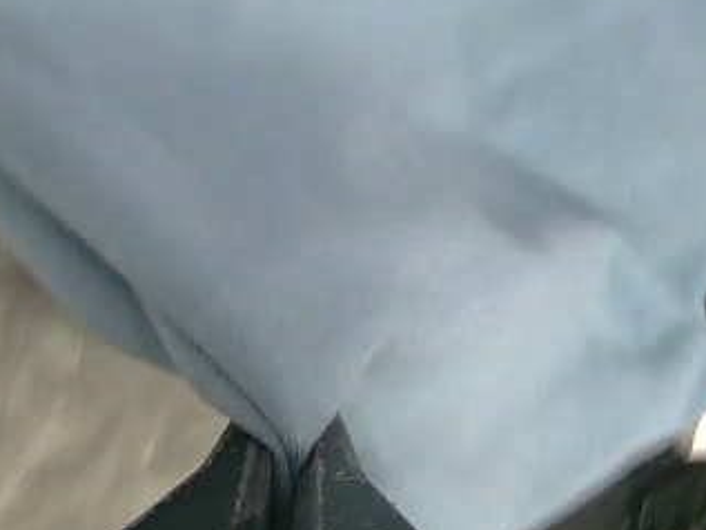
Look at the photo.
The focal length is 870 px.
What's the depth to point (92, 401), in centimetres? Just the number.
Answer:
24.9
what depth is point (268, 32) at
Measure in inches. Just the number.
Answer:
9.8
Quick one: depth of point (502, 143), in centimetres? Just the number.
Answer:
30.7
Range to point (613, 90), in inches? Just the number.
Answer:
12.8
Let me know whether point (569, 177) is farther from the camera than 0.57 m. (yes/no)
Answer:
no
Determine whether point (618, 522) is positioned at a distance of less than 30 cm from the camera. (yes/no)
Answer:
no
